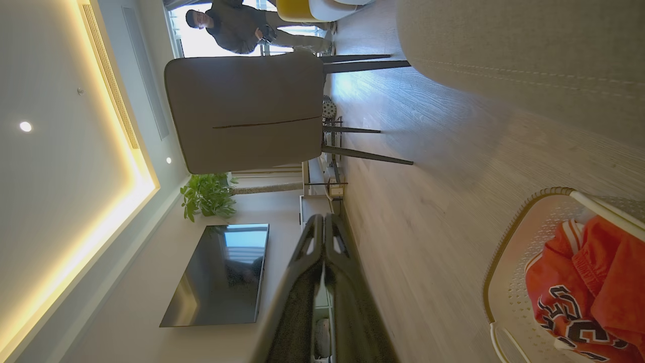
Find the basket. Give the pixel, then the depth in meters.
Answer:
[509, 283], 0.424 meters

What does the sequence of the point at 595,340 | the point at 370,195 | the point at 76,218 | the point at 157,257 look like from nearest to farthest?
the point at 595,340 → the point at 370,195 → the point at 76,218 → the point at 157,257

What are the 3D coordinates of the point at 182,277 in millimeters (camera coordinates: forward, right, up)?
(2415, -1369, -942)

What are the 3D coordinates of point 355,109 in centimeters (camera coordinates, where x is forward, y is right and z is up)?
(224.6, 30.3, 64.8)

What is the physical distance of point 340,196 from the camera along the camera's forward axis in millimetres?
2930

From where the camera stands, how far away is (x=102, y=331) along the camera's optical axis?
208.5cm

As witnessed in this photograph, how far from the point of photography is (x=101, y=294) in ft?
7.60

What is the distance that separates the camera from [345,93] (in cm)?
264.1

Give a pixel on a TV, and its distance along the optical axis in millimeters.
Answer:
[219, 274], 2371 millimeters

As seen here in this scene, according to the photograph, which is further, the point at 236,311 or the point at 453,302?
the point at 236,311

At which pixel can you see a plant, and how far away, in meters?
(206,194), 3.339 meters

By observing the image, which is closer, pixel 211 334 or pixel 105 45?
pixel 211 334

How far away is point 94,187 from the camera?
258.0 cm

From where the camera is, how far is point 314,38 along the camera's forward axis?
2.83 metres

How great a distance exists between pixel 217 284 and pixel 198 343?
1.542 feet

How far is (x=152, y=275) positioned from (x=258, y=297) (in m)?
1.35

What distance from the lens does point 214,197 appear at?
131.80 inches

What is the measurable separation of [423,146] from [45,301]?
3.05m

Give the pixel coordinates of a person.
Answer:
(237, 25)

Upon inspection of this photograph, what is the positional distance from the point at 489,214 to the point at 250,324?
6.407ft

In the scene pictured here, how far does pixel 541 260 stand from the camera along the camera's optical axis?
383 millimetres
